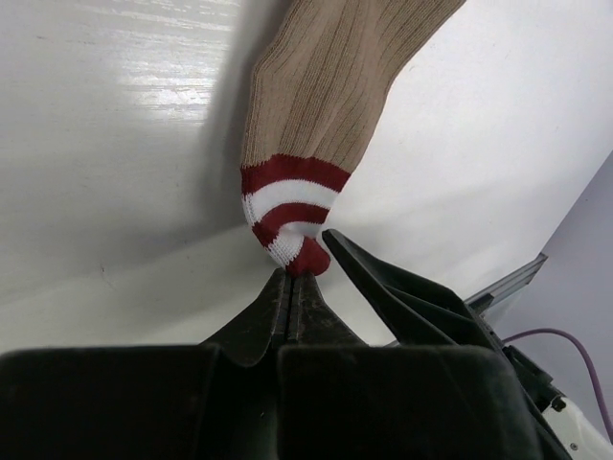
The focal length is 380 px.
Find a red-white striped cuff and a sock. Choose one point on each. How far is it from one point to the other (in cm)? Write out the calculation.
Red-white striped cuff: at (290, 192), depth ≈ 16.2 cm
Sock: at (337, 53), depth ≈ 14.0 cm
Gap across the image ≈ 5.3 cm
Depth gap = 16.2 - 14.0 = 2.2 cm
Distance = √(gap across the image² + depth gap²) = √(5.3² + 2.2²) = 5.7 cm
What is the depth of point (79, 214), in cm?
11.8
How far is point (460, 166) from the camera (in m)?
0.27
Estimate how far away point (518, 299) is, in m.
0.73
